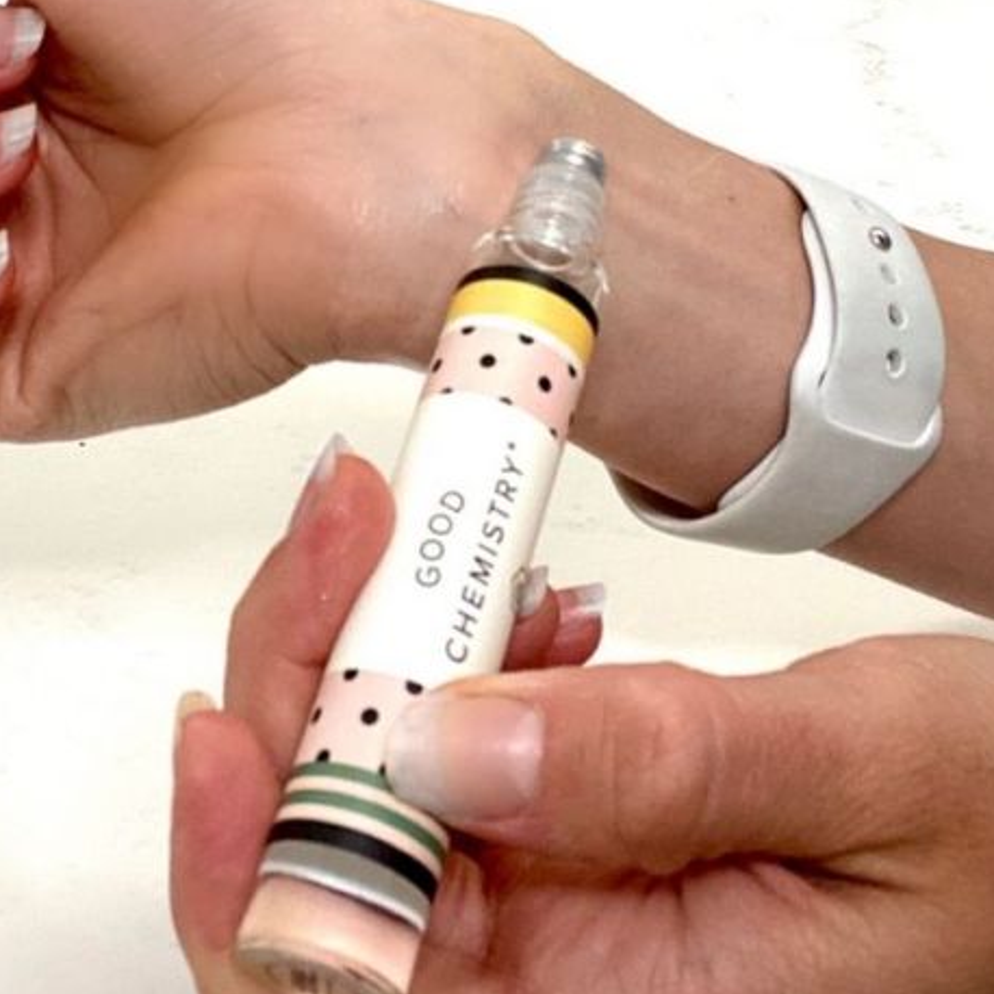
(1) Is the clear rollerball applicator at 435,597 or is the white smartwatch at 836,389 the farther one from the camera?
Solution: white smartwatch
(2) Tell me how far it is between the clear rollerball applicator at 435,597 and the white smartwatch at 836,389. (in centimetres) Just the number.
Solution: 10.5
